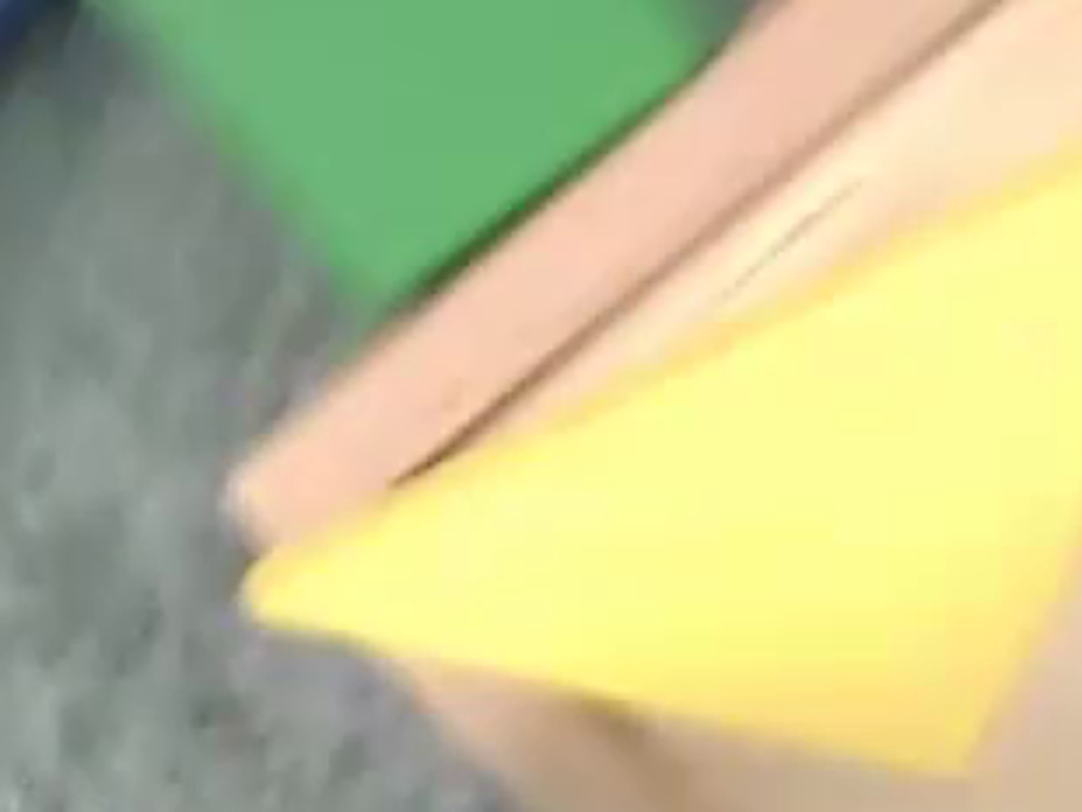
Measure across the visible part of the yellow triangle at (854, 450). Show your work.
Actual span ≈ 4.5 cm
Edges: (778, 297), (989, 719)
Apparent span = √((989 − 778)² + (719 − 297)²) = 472 px
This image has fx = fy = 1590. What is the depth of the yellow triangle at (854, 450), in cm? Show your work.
Distance from the camera = focal length × actual span / apparent span = 1590 × 4.5 / 472 = 15.2 cm
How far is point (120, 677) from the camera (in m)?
0.158
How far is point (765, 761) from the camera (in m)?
0.162
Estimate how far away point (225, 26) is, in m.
0.128
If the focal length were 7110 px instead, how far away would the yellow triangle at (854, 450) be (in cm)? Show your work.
Distance from the camera = focal length × actual span / apparent span = 7110 × 4.5 / 472 = 67.8 cm
